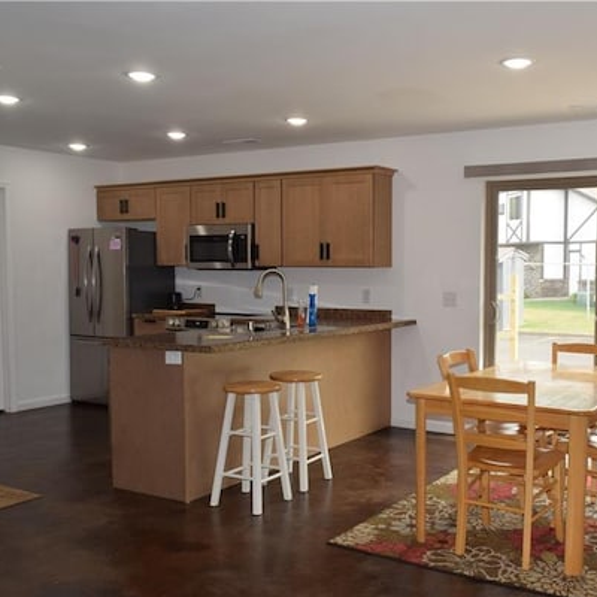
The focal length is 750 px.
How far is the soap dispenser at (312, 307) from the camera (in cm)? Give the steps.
Edge pixels: (312, 285), (312, 329)
Real size ~ 33.3 cm
Apparent size = 329 - 285 = 44 px
Distance from the camera = focal length * real size / apparent size = 750 * 33.3 / 44 = 567.6 cm
